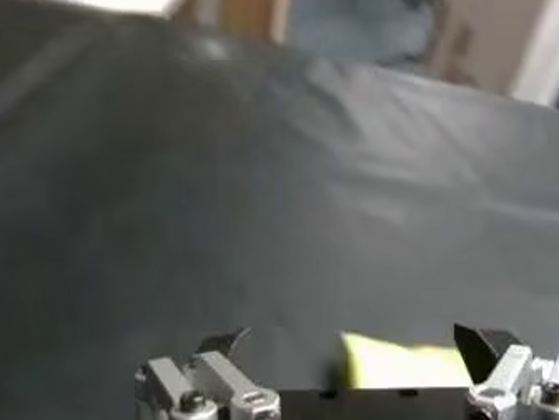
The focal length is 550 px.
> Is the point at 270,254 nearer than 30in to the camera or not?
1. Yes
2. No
1. Yes
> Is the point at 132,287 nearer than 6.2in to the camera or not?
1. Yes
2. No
2. No
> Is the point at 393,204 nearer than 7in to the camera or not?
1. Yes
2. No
2. No
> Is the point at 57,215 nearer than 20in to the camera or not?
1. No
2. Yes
2. Yes
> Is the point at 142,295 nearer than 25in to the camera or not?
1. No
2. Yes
2. Yes
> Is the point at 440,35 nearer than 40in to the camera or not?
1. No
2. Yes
1. No
